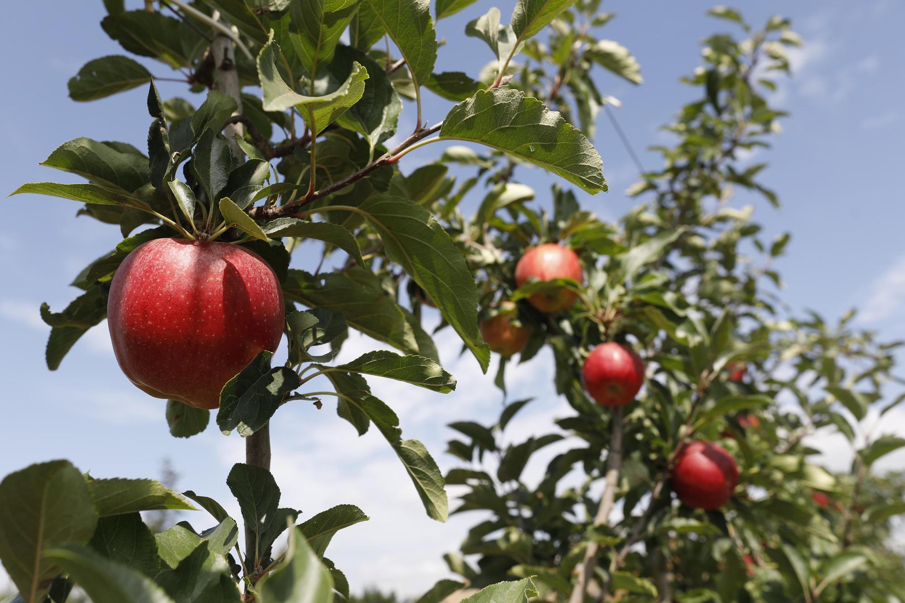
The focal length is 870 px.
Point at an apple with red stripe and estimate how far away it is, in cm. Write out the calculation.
Location: (192, 316)
Endpoints: (114, 347), (278, 283)
Size in pixels = √((278 - 114)² + (347 - 283)²) = 176 px
Real size ≈ 7.8 cm
Distance = focal length · real size / size in pixels = 870 · 7.8 / 176 = 38.6 cm
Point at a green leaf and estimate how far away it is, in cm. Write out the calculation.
Location: (429, 263)
Endpoints: (380, 195), (488, 363)
Size in pixels = √((488 - 380)² + (363 - 195)²) = 200 px
Real size ≈ 10.1 cm
Distance = focal length · real size / size in pixels = 870 · 10.1 / 200 = 43.9 cm
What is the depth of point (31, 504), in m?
0.29
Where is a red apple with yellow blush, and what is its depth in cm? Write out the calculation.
Location: (549, 271)
Endpoints: (540, 245), (561, 311)
Size in pixels = √((561 - 540)² + (311 - 245)²) = 69 px
Real size ≈ 6.8 cm
Distance = focal length · real size / size in pixels = 870 · 6.8 / 69 = 85.7 cm
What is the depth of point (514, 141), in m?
0.40
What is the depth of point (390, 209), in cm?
43.6
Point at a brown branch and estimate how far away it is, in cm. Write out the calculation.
Location: (345, 181)
Endpoints: (254, 219), (440, 125)
Size in pixels = √((440 - 254)² + (219 - 125)²) = 208 px
Real size ≈ 10.2 cm
Distance = focal length · real size / size in pixels = 870 · 10.2 / 208 = 42.7 cm
